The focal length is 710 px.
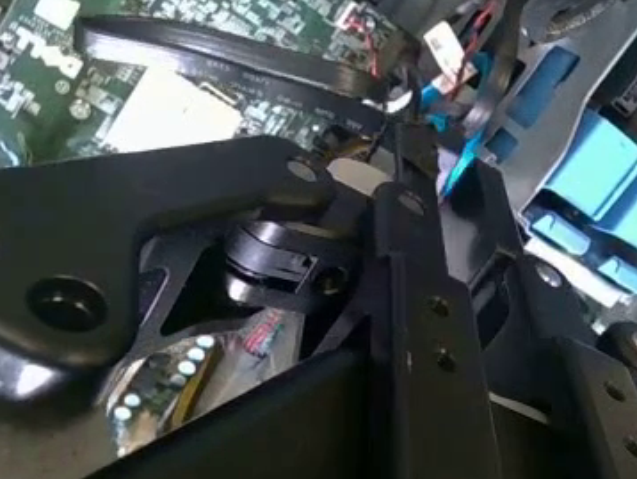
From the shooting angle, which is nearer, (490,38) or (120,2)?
(490,38)

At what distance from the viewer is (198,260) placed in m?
0.105

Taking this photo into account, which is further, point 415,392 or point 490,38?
point 490,38

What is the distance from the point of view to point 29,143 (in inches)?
12.29

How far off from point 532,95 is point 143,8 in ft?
0.535

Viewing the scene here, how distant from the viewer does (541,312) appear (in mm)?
108

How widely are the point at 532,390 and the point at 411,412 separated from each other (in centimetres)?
3.1

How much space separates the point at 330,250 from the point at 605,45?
0.147m

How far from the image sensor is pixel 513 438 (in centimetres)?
8.5

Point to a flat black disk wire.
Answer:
(223,54)

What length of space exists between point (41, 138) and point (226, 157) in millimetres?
232

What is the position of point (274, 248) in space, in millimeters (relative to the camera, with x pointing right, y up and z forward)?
(-6, -1, 105)

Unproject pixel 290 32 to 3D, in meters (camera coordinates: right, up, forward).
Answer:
(-0.012, 0.089, 0.305)

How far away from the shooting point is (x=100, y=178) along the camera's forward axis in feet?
0.294

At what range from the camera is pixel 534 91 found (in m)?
0.233

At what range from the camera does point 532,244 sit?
0.213 meters

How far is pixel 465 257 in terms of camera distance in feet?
0.424

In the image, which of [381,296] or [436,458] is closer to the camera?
[436,458]
